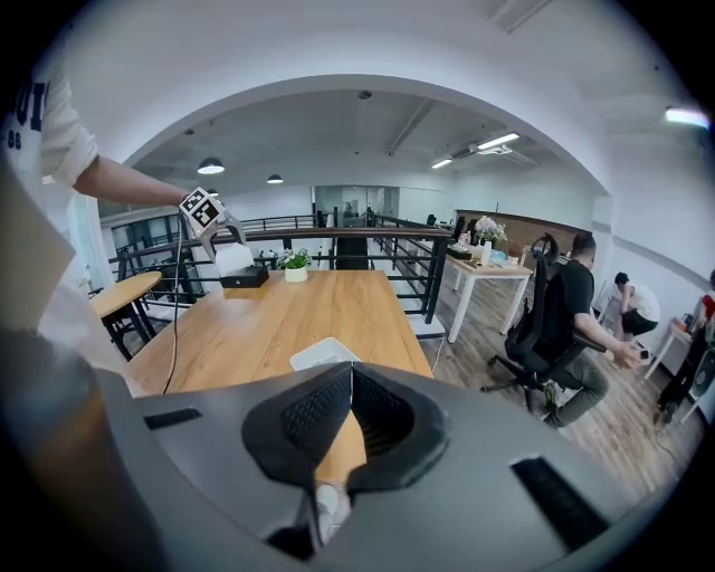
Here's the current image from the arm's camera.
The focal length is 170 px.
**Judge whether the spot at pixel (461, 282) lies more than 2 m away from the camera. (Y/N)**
Y

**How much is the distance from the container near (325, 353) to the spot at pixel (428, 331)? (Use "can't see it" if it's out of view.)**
approx 1.35 m

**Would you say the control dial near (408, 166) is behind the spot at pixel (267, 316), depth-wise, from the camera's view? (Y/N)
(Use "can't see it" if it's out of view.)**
can't see it

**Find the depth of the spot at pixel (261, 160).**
Around 4.79 m.

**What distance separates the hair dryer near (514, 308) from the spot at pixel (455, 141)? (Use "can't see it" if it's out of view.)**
can't see it

